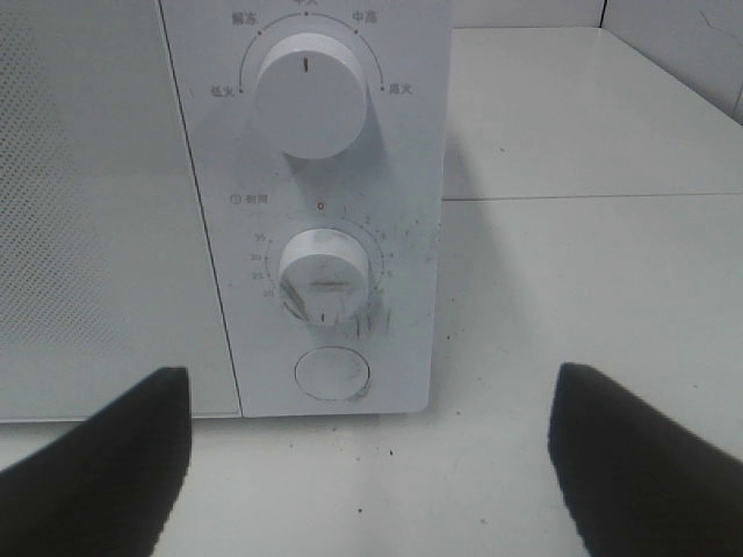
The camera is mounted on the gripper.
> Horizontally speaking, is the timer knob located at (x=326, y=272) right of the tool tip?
no
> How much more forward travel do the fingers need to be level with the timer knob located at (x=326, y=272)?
10.9 cm from the fingertips.
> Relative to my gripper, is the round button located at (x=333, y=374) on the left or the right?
I'm going with left.
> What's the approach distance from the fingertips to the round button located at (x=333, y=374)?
That'd be 13.8 cm.
